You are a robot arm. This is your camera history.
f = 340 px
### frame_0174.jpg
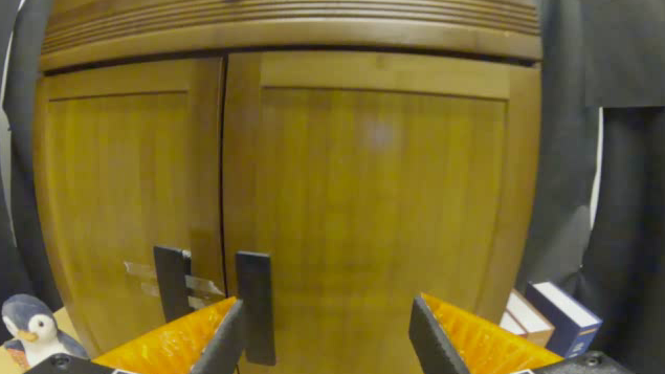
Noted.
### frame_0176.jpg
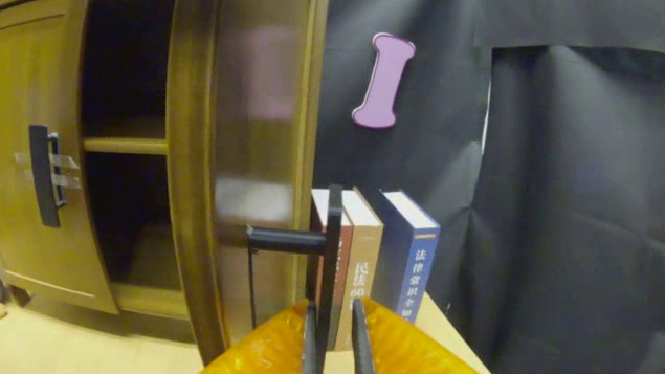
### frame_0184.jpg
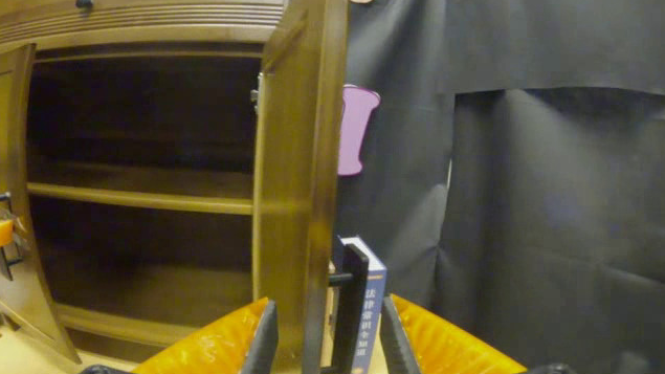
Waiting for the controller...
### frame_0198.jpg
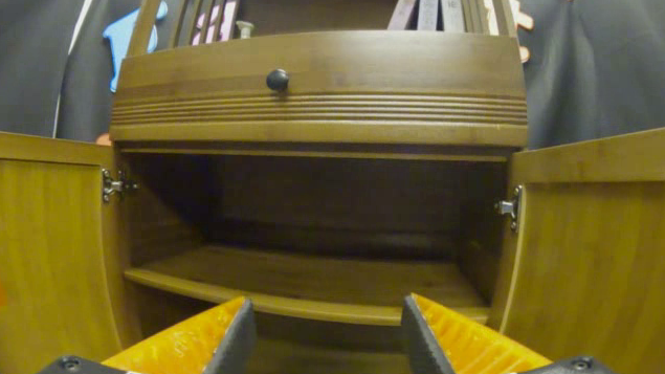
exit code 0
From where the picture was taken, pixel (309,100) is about 36.1 cm away.
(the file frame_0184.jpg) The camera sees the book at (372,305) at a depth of 52.2 cm.
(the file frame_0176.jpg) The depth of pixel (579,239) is 62.8 cm.
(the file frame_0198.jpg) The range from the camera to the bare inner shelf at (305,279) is 51.0 cm.
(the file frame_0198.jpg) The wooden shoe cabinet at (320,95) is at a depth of 36.0 cm.
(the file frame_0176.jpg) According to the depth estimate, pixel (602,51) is 50.6 cm from the camera.
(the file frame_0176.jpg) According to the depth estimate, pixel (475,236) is 112.1 cm from the camera.
